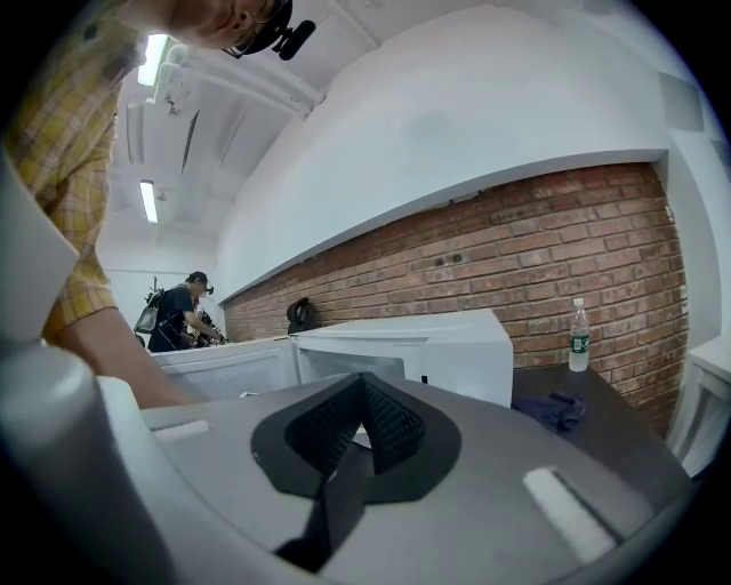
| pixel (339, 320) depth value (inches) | 39.7 |
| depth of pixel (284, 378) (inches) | 14.6 |
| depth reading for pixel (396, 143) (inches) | 24.6 |
